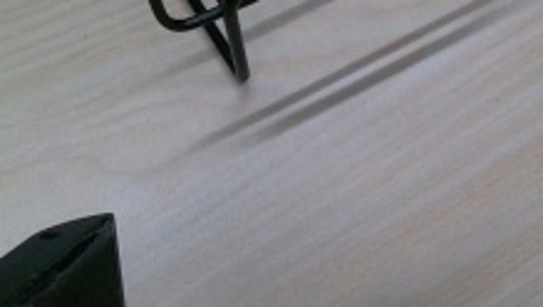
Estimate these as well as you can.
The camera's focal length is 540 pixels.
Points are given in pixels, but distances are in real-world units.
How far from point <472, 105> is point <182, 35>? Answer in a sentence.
The vector from point <182, 35> to point <472, 105> has a length of 10.1cm.
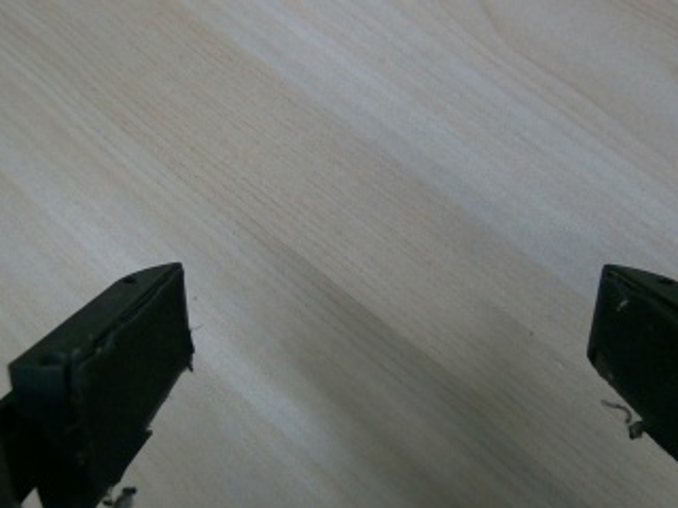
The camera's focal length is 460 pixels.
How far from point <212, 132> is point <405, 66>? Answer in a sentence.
The vector from point <405, 66> to point <212, 132> has a length of 6.4cm.
